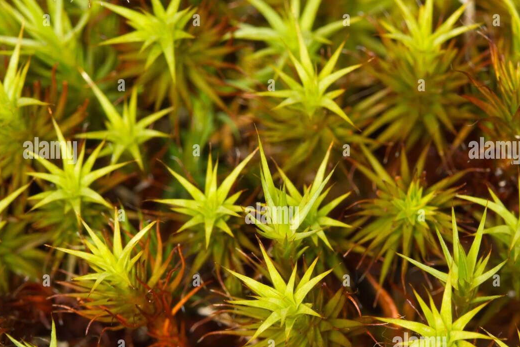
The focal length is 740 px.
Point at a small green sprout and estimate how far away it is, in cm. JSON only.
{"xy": [402, 212], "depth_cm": 8.4}
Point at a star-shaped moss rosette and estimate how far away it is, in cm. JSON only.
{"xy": [291, 327], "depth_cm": 7.9}
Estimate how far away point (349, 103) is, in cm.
9.4
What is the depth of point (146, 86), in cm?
9.3
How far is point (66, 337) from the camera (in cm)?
9.2
